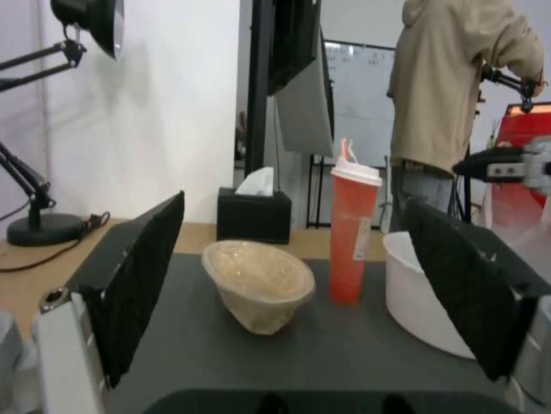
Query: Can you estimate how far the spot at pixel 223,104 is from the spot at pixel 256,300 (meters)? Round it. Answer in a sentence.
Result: The Euclidean distance from the spot at pixel 256,300 to the spot at pixel 223,104 measures 0.59 m.
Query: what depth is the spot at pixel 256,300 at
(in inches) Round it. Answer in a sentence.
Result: From the lens, the spot at pixel 256,300 is about 14 in away.
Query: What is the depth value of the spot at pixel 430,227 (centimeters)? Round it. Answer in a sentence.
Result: Looking through the camera, the spot at pixel 430,227 is about 11 cm away.
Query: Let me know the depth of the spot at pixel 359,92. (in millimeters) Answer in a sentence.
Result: The spot at pixel 359,92 has a depth from the camera of 2757 mm.
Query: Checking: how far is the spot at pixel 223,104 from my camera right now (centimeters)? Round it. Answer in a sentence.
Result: The distance from the camera to the spot at pixel 223,104 is 84 cm.
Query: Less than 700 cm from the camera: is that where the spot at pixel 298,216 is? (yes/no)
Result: Yes
